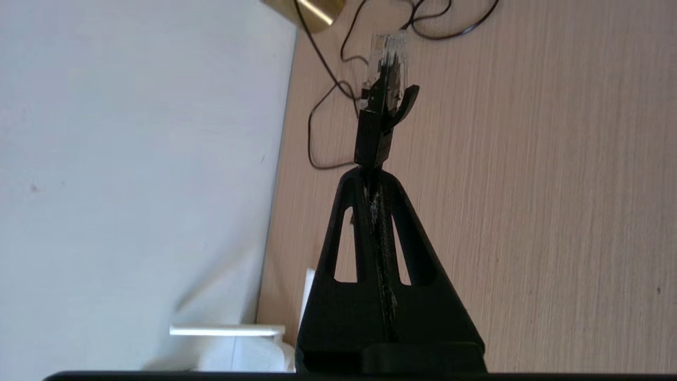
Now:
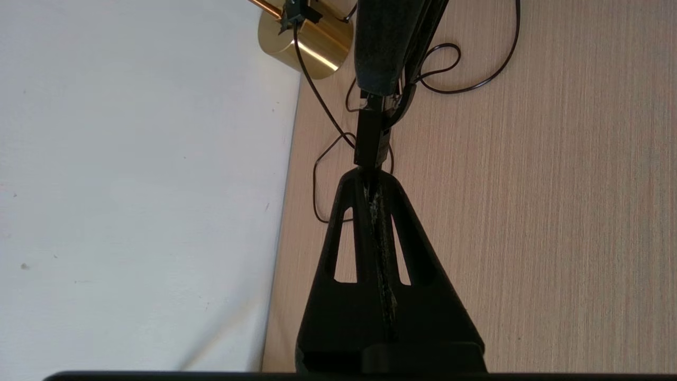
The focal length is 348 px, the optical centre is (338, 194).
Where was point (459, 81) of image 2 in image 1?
[449, 27]
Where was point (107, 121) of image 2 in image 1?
[109, 59]
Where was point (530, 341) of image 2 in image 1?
[505, 262]
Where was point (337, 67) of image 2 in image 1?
[332, 21]
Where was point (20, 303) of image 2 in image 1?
[33, 225]
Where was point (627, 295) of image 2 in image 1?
[591, 215]
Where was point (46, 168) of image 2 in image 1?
[52, 99]
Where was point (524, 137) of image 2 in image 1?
[508, 77]
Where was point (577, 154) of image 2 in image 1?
[555, 90]
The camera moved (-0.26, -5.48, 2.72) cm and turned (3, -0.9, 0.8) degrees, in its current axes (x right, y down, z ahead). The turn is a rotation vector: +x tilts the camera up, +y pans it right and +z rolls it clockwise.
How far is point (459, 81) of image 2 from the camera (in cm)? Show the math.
Match in image 1: (449, 27)
Lens distortion: small
Without the rotation = (449, 27) rotated by (-3, 0.9, -0.8) degrees = (450, 47)
Disparity in y = 47 - 81 = -34 px
Pixels from centre = 47 - 194 = -147 px
Depth = (focal length * move down - pixels from centre * move ahead) / disparity = (348 * (-5.48) - (-147) * 2.72) / (-34) = (-1907.04 - (-399.84)) / (-34) = -1507.2 / (-34) = 44.3 cm
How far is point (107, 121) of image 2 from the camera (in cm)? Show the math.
Match in image 1: (109, 59)
Lens distortion: small
Without the rotation = (109, 59) rotated by (-3, 0.9, -0.8) degrees = (119, 84)
Disparity in y = 84 - 121 = -37 px
Pixels from centre = 84 - 194 = -110 px
Depth = (focal length * move down - pixels from centre * move ahead) / disparity = (348 * (-5.48) - (-110) * 2.72) / (-37) = (-1907.04 - (-299.2)) / (-37) = -1607.84 / (-37) = 43.5 cm
